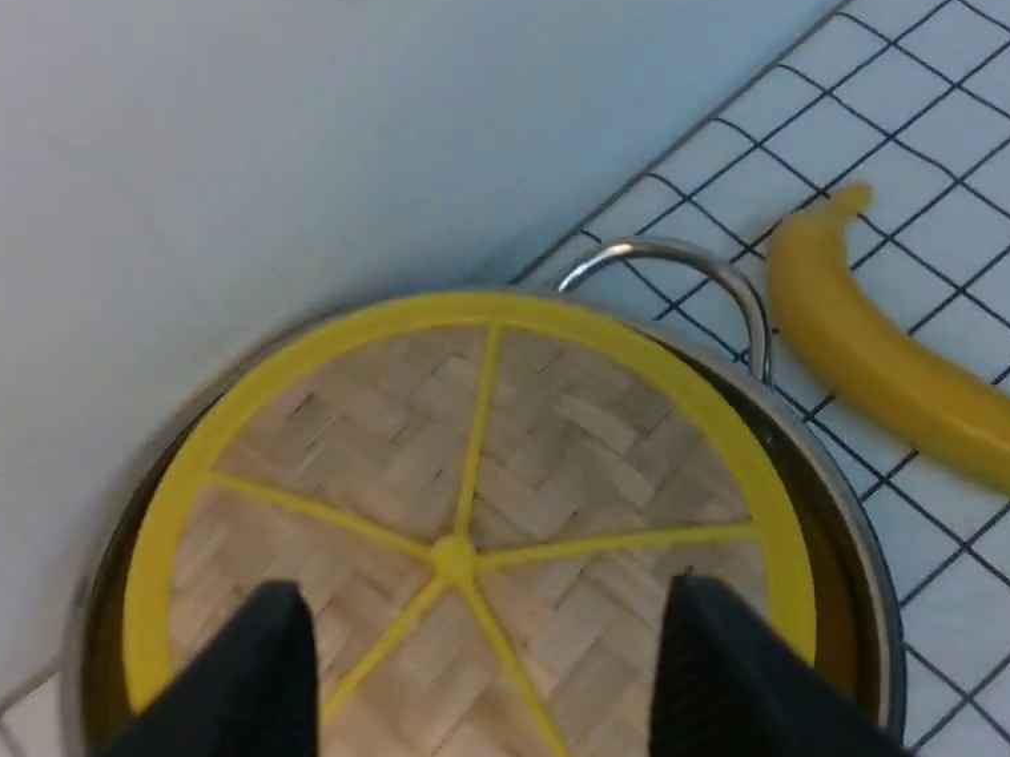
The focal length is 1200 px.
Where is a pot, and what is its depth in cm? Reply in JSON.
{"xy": [857, 656], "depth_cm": 38.2}
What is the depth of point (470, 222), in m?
0.487
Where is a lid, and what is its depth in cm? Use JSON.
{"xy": [473, 463], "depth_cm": 38.8}
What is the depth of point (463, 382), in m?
0.412
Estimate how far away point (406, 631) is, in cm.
35.5
